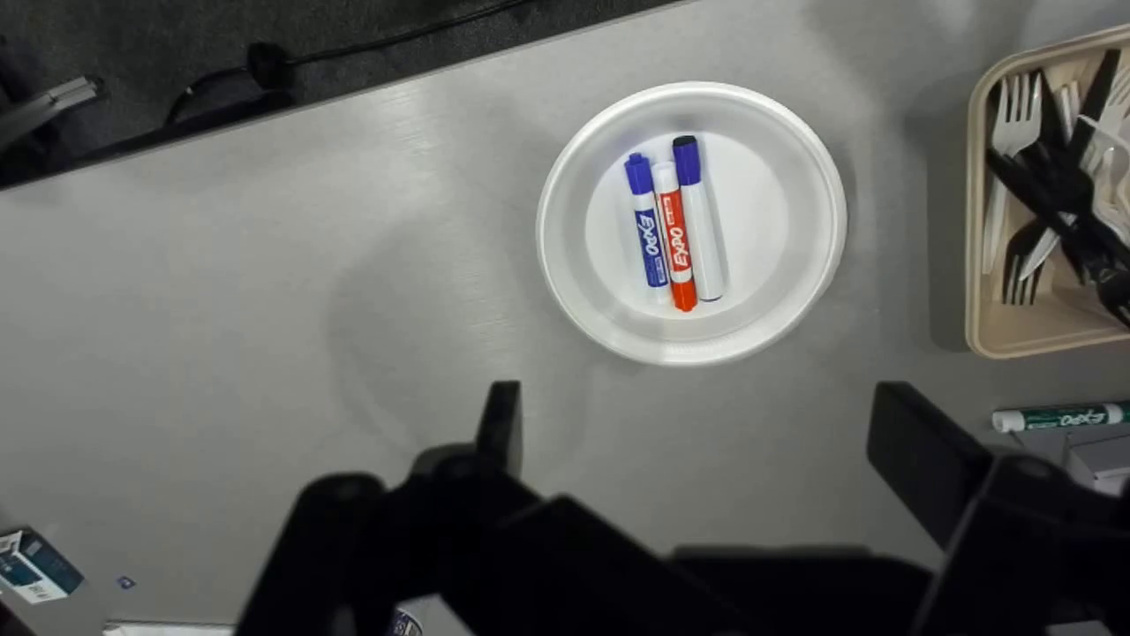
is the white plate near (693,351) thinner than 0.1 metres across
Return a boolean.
false

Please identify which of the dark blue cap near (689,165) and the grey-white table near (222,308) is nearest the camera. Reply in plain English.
Depth-wise, of the dark blue cap near (689,165) and the grey-white table near (222,308), the nearer is the dark blue cap.

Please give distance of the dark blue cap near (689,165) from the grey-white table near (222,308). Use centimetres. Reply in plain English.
Straight-line distance, the dark blue cap near (689,165) to the grey-white table near (222,308): 41.9 centimetres.

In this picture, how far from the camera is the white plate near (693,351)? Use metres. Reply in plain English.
The white plate near (693,351) lies at roughly 0.534 metres from the camera.

